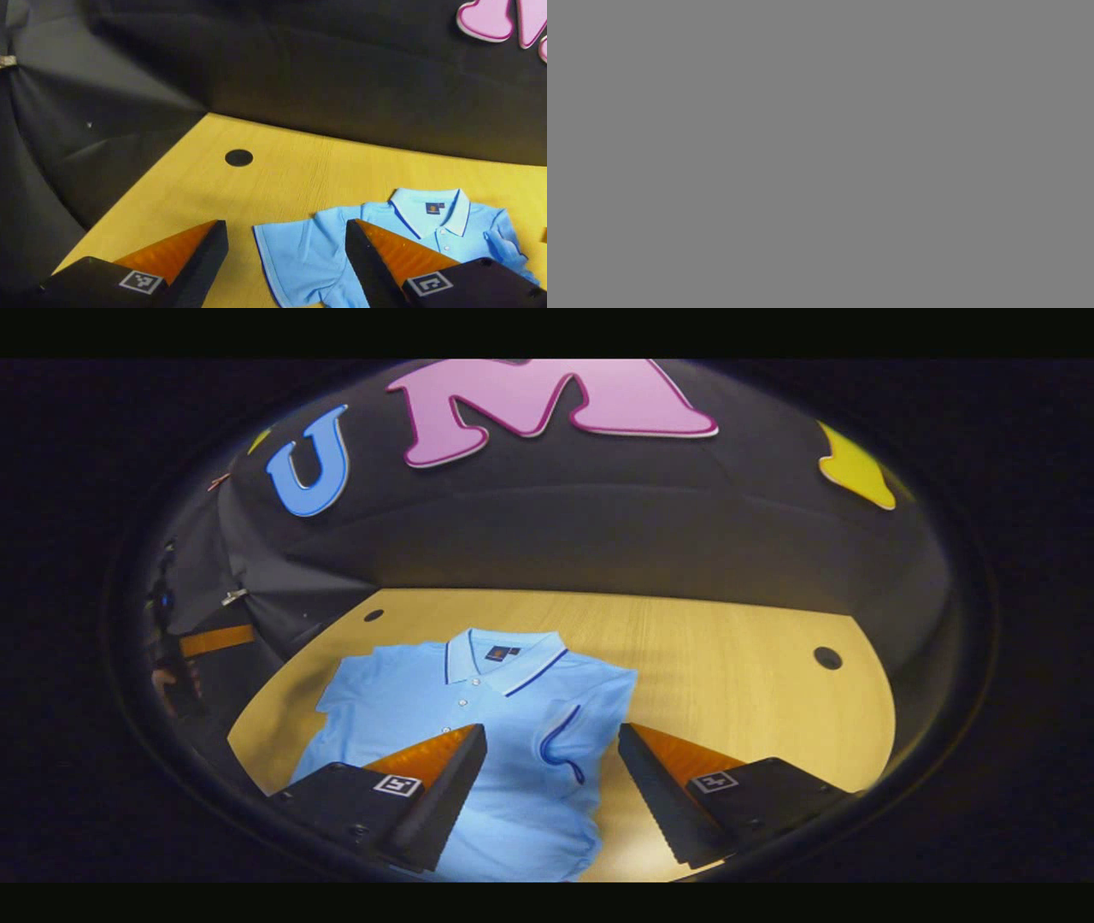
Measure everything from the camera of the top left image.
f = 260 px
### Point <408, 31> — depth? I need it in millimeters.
About 287 mm.

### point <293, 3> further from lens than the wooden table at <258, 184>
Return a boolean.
False

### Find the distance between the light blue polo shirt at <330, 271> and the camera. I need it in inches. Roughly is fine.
About 12 in.

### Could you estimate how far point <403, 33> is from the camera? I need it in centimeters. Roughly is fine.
About 29 cm.

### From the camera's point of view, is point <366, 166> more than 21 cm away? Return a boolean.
True

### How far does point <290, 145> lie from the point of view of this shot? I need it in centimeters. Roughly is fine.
About 54 cm.

